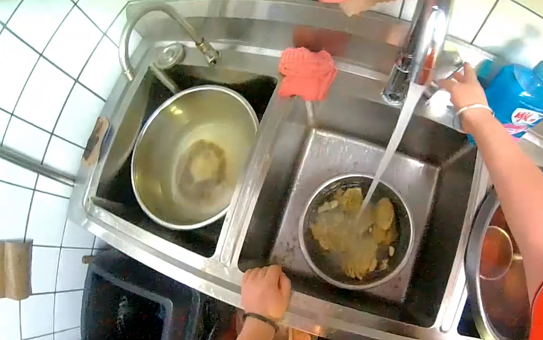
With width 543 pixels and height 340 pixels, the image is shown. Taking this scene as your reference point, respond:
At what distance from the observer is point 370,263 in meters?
0.629

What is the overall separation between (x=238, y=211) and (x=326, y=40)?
0.390 meters

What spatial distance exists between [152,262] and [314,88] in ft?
1.652

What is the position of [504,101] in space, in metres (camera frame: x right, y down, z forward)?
(0.382, -0.136, 0.356)

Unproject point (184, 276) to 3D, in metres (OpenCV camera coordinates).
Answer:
(-0.190, 0.211, 0.546)

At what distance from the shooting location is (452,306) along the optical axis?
1.345 feet

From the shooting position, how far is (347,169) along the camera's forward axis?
76.4 centimetres

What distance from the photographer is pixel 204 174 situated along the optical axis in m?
0.827

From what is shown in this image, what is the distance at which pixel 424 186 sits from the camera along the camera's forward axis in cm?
68.9

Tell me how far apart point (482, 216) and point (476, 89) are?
0.255 meters

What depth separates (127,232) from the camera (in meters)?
0.578

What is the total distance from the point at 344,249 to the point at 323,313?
232mm

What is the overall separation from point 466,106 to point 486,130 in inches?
1.86

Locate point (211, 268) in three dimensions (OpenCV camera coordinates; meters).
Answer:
(-0.124, 0.190, 0.537)

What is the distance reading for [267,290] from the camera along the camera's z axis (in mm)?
453

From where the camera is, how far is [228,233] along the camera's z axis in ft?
1.771

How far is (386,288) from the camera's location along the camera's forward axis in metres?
0.650

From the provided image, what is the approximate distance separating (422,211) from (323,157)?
1.018 ft
